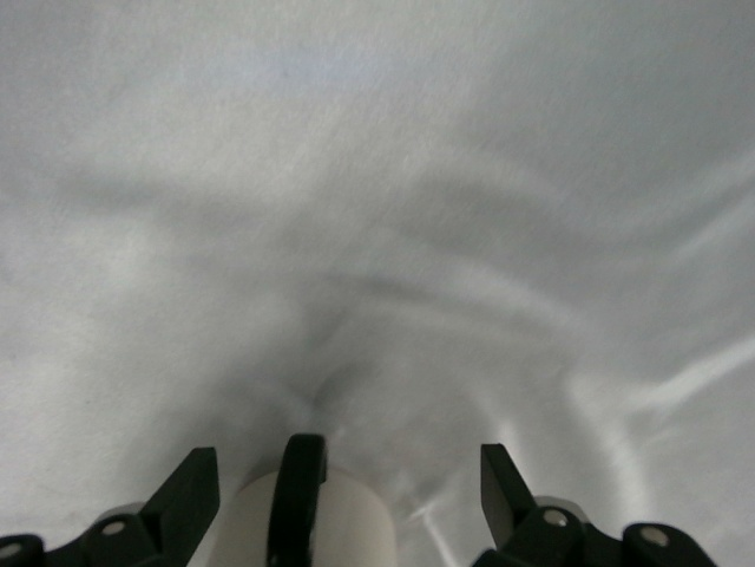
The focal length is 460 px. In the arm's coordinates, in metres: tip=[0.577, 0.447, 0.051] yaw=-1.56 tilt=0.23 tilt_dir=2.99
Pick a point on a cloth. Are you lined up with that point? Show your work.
Cloth: at (418, 230)
Where the gripper would land: (360, 376)
Error right in the image ≈ 0.026 m
Error up in the image ≈ 0.069 m
Image right, in the arm's axes = (cos(yaw), sin(yaw)) = (cos(-1.56), sin(-1.56)) = (0.011, -1.000)
Image up, in the arm's axes = (-sin(yaw), cos(yaw)) = (1.000, 0.011)
Move = error right * image right + error up * image up = 0.026 * (0.011, -1.000) + 0.069 * (1.000, 0.011) = (0.069, -0.025) m
Target = tip + move = (0.577, 0.447) + (0.069, -0.025) = (0.646, 0.422) m
Length of the move = sqrt(0.069^2 + (-0.025)^2) = 0.073 m
Lined up (within 0.02 m)? 0.073 >= 0.02, so no
